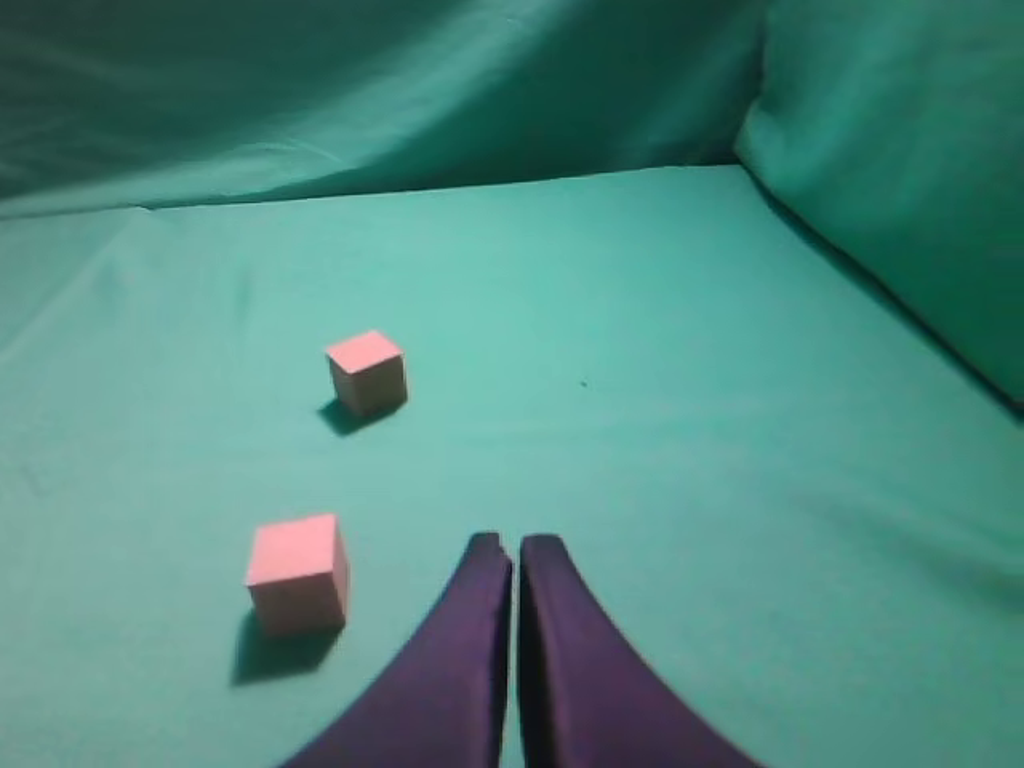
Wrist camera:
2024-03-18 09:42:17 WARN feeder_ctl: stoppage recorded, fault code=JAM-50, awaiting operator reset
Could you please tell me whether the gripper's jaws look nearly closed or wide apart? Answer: Nearly closed, with a narrow gap.
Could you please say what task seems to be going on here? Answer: The gripper seems to be getting ready to pick up or move one of the small cubes.
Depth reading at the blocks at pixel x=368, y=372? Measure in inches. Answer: Approximately 15.7 in.
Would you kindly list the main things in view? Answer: Two pink blocks, dark gripper jaws, green cloth.
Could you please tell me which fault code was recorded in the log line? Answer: The recorded fault code is JAM-50.
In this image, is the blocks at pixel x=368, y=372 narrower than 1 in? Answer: No.
